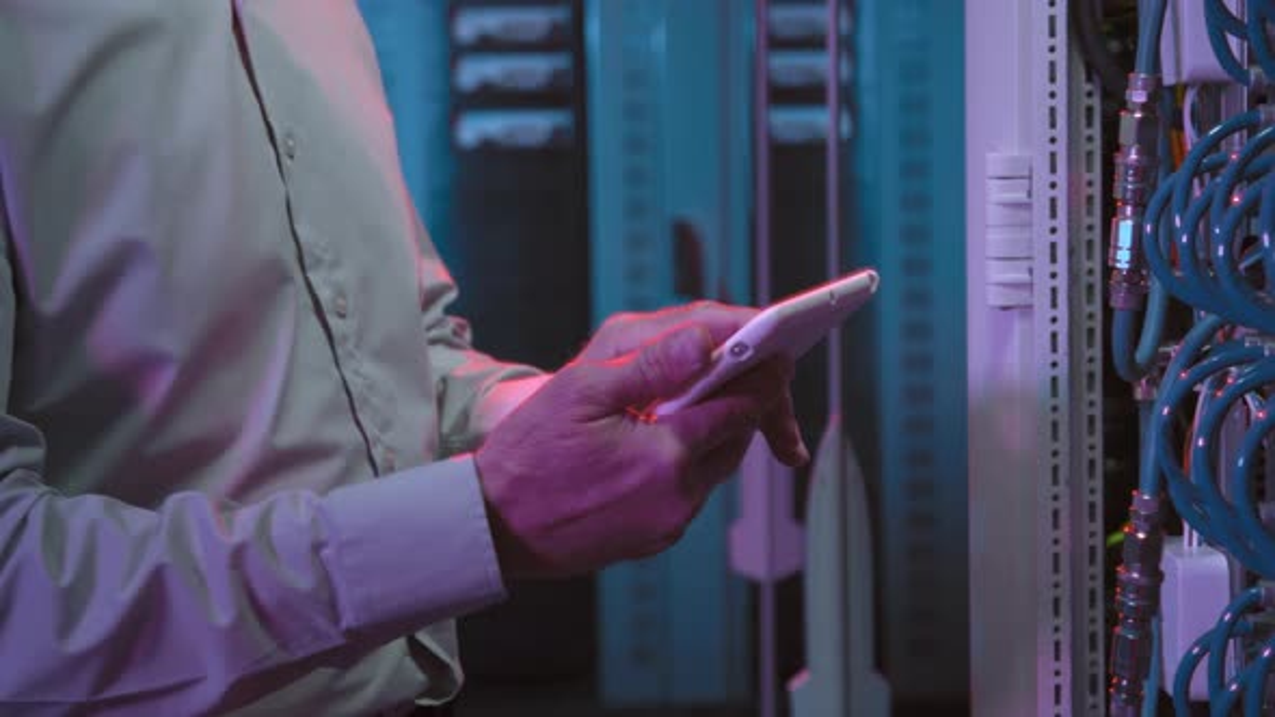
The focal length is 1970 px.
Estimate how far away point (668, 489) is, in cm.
94.7
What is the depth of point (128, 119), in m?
0.998
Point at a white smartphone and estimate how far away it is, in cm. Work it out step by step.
Location: (781, 333)
Opposite edges: (653, 411), (876, 273)
Span in the image = sqrt((876 - 653)^2 + (411 - 273)^2) = 262 px
Real span ≈ 12.8 cm
Distance from the camera = focal length * real span / span in the image = 1970 * 12.8 / 262 = 96.2 cm
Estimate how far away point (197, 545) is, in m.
0.933
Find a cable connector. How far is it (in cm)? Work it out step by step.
Location: (1133, 191)
Opposite edges: (1124, 307), (1144, 74)
Span in the image = sqrt((1144 - 1124)^2 + (307 - 74)^2) = 234 px
Real span ≈ 13.5 cm
Distance from the camera = focal length * real span / span in the image = 1970 * 13.5 / 234 = 113.7 cm
